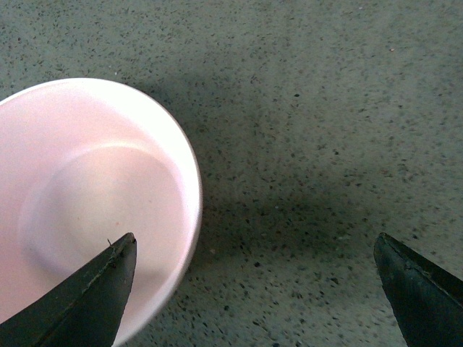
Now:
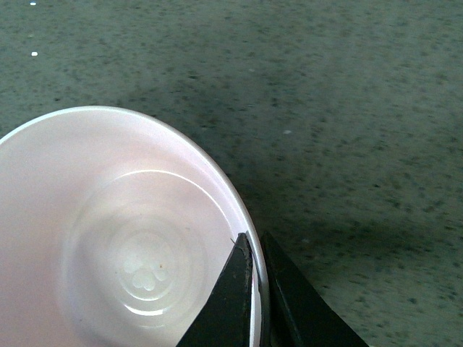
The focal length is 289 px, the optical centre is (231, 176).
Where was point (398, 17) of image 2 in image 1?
[226, 33]
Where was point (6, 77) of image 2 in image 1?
out of view
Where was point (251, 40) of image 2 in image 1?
[111, 42]
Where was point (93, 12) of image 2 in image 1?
out of view
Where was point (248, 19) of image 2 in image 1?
[112, 25]
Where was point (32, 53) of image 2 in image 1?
out of view
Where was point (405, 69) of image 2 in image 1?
[225, 71]
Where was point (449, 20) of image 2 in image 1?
[261, 39]
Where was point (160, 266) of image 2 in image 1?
moved
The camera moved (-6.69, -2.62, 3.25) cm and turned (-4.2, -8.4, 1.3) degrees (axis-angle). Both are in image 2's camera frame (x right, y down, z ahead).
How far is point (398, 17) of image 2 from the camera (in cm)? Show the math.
Same point in image 1: (226, 33)
Lens distortion: small
Without the rotation = (226, 33) rotated by (4.2, 8.4, -1.3) degrees = (266, 4)
Shift in x = 266 − 398 = -132 px
Pixels from centre = 266 − 231 = 35 px
Depth = (focal length × move right − pixels from centre × move ahead) ÷ shift = (289 × (-6.69) − 35 × 3.25) ÷ (-132) = (-1933.41 − 113.75) ÷ (-132) = -2047.16 ÷ (-132) = 15.5 cm
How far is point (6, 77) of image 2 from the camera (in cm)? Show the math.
Same point in image 1: out of view, so can't triangulate
Estimated depth ≈ 19.7 cm
